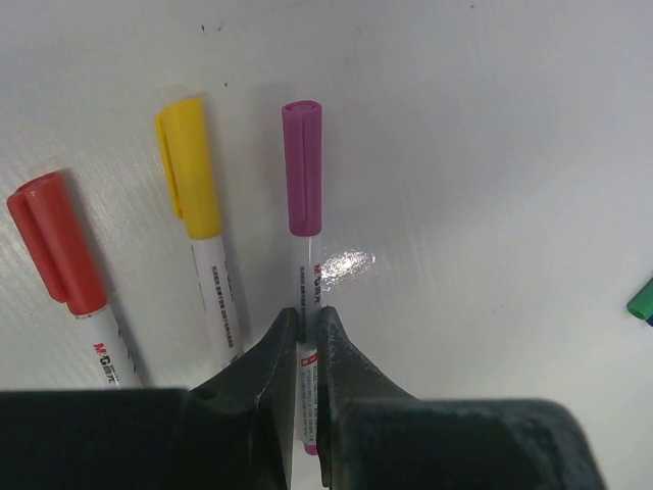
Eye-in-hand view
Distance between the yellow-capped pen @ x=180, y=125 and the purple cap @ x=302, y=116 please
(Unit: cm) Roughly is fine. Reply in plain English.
Somewhere around 4 cm.

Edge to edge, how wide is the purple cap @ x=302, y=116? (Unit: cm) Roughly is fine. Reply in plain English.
Around 1 cm across.

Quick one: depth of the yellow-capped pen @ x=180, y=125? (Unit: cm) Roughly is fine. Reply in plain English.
11 cm from the camera.

